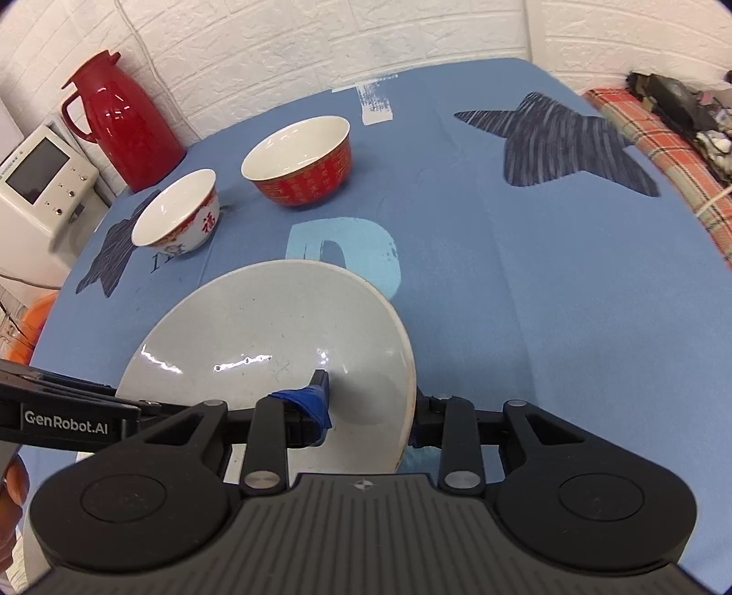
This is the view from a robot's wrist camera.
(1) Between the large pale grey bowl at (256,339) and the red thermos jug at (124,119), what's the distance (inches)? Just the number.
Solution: 22.4
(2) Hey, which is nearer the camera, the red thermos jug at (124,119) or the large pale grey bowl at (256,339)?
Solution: large pale grey bowl
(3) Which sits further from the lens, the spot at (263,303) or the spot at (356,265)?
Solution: spot at (356,265)
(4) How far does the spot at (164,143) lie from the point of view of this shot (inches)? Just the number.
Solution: 20.0
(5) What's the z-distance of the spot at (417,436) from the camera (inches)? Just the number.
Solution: 3.7
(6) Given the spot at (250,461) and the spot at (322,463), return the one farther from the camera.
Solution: spot at (322,463)
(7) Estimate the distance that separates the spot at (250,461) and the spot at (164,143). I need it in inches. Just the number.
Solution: 25.7
